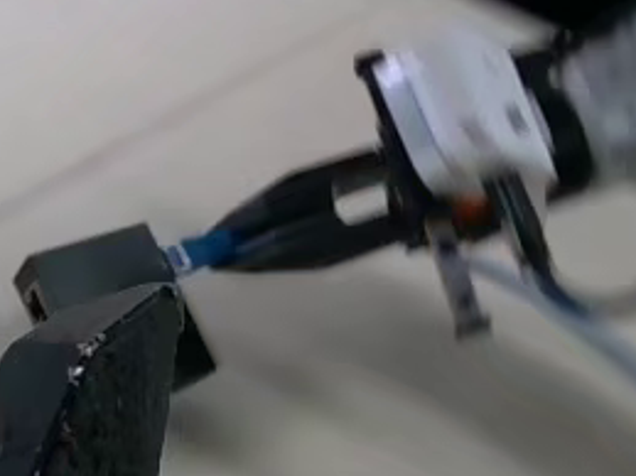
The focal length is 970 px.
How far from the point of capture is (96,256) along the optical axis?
0.329m

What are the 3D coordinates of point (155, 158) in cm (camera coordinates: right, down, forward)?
(-7.4, -3.7, 44.9)

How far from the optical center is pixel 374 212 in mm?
333

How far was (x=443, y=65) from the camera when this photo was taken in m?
0.313

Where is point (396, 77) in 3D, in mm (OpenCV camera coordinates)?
(26, -52, 314)

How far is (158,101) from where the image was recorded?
49.8 cm

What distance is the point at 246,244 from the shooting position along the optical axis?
340 mm

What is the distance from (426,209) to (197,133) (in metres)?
0.193

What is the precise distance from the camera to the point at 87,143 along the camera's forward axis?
44.4cm

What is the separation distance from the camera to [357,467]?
12.92 inches

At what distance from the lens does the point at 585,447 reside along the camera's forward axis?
1.227ft

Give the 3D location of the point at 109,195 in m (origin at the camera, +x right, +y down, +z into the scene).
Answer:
(-0.087, -0.018, 0.411)

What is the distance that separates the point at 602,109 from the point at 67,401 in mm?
277

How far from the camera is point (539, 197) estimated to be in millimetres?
314
